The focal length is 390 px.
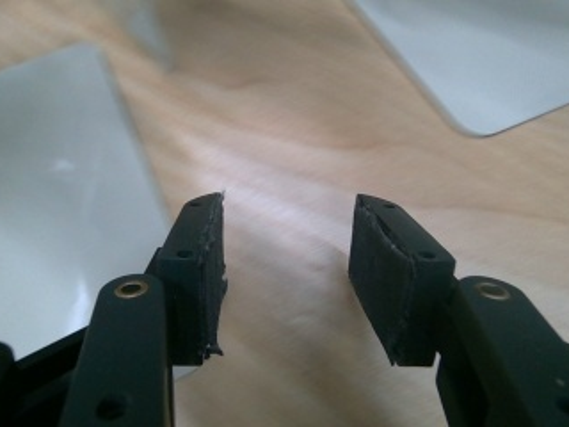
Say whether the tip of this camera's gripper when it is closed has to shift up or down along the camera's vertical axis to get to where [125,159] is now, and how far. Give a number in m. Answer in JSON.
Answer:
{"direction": "up", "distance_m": 0.025}

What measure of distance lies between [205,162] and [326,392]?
3.18 inches

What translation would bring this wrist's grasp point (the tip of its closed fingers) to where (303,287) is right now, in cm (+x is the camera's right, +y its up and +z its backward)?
(0.5, -1.5, -0.1)

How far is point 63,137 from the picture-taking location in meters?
0.135

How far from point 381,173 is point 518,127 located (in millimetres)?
54

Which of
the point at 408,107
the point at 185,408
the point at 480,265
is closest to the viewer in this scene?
the point at 185,408

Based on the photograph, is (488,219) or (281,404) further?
(488,219)

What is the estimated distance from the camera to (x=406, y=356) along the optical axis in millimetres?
75

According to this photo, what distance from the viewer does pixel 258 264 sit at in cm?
11.7

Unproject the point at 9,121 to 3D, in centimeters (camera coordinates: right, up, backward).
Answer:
(-10.3, 3.4, -13.7)

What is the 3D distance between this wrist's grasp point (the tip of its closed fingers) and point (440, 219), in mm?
50

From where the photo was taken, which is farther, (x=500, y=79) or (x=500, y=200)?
(x=500, y=79)

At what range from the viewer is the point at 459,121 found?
14.3 centimetres

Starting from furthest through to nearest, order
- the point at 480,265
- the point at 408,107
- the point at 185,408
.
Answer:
the point at 408,107, the point at 480,265, the point at 185,408

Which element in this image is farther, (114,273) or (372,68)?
(372,68)

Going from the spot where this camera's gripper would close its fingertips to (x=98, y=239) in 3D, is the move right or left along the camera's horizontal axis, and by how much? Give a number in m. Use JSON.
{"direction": "left", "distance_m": 0.060}

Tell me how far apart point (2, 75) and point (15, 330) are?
10.6 centimetres

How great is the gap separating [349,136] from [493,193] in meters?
0.050

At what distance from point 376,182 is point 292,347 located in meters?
0.060

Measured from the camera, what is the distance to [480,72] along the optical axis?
0.506 feet

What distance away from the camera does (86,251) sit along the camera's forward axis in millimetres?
116

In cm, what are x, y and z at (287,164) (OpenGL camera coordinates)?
(0.1, 1.7, -13.3)

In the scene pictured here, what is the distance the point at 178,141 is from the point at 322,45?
0.236 ft

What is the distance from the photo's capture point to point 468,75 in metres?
0.153

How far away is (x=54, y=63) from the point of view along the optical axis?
151 millimetres

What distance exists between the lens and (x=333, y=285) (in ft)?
0.376

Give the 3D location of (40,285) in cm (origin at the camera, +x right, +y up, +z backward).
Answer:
(-7.4, -2.2, -11.1)
